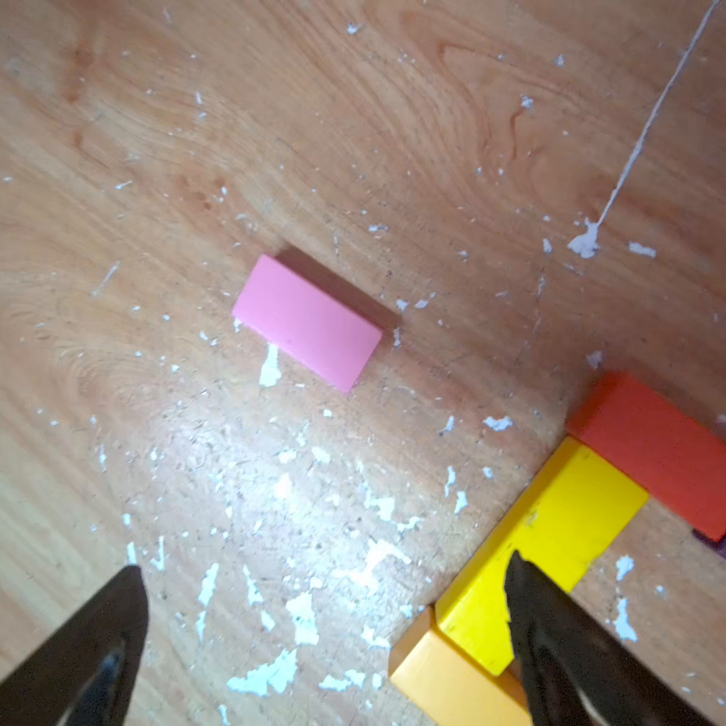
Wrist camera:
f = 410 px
To place the pink block seen at (297, 316) at the red-orange block seen at (700, 477), the robot would have to move it horizontally to the right in the image.
The pink block seen at (297, 316), as compared with the long yellow bar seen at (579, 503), is found further to the left in the image.
Toward the pink block seen at (297, 316), the red-orange block seen at (700, 477) must move in the image in this vertical direction: up.
